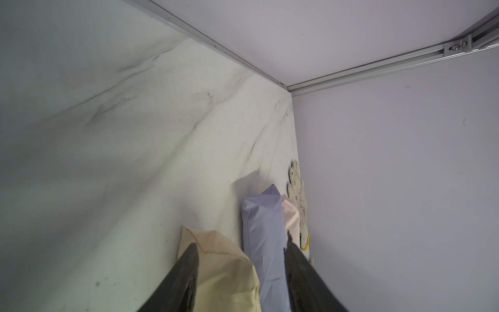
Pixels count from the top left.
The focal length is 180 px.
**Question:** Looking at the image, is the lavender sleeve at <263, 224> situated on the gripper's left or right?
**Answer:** right

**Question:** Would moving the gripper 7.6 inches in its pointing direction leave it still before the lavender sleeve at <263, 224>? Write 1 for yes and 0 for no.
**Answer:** 0

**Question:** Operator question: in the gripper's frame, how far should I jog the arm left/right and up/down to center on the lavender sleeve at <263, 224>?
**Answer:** 0.8 inches to the right, then 2.9 inches down

